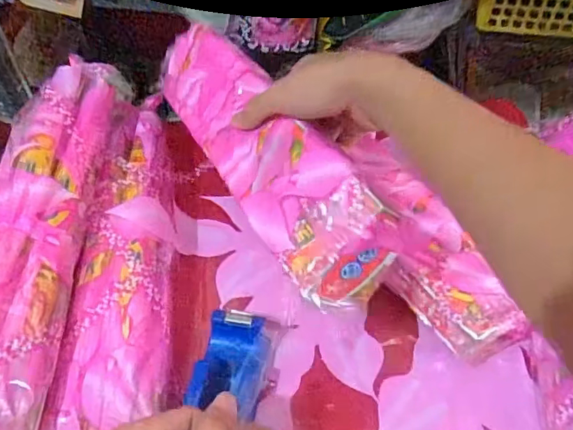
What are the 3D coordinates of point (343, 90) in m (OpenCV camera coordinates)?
(0.039, -0.086, 0.354)

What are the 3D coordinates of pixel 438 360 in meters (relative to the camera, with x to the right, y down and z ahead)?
(0.134, 0.128, 0.454)

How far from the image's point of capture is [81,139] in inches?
18.80

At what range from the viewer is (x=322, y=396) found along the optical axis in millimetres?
433

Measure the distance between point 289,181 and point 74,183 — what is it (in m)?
0.212

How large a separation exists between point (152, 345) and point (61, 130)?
22.1 cm

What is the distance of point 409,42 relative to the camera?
707mm

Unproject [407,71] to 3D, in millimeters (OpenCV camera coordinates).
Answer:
(74, -89, 317)

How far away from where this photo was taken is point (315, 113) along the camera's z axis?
1.245 feet

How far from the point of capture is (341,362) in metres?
0.452

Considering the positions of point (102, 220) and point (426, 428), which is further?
point (102, 220)

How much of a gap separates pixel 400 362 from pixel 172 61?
1.210ft

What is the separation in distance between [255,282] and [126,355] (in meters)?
0.158

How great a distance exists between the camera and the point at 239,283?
0.513 m

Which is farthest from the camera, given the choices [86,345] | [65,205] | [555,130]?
[555,130]

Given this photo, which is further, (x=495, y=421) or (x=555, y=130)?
(x=555, y=130)

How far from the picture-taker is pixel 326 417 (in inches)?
16.56

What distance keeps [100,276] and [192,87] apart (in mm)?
202

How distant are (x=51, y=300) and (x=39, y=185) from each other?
103 mm

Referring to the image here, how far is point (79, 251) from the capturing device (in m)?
0.442

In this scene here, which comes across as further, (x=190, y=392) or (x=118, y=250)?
(x=118, y=250)

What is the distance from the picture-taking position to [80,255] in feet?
1.461

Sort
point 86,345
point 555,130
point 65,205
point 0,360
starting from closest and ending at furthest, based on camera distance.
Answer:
point 0,360, point 86,345, point 65,205, point 555,130
